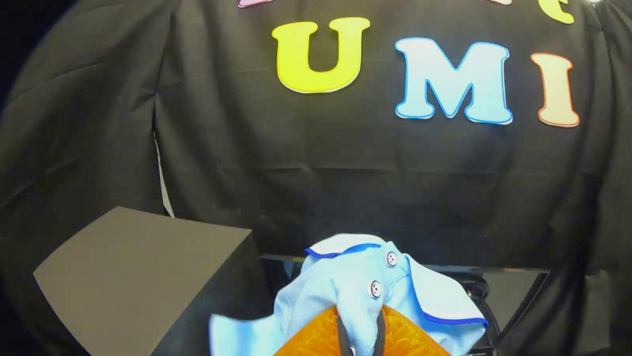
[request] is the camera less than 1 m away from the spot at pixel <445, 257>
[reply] Yes.
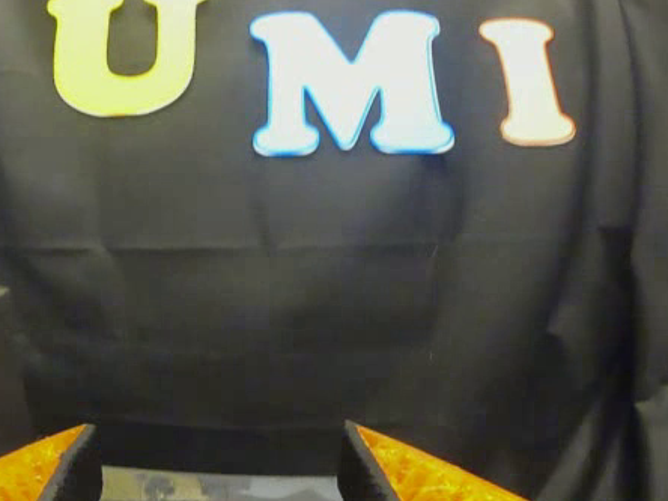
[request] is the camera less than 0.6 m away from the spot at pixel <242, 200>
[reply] No.
